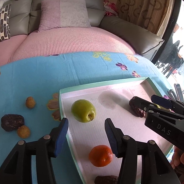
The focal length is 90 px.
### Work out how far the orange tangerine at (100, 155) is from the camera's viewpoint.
109 millimetres.

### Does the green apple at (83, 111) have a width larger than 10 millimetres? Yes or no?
Yes.

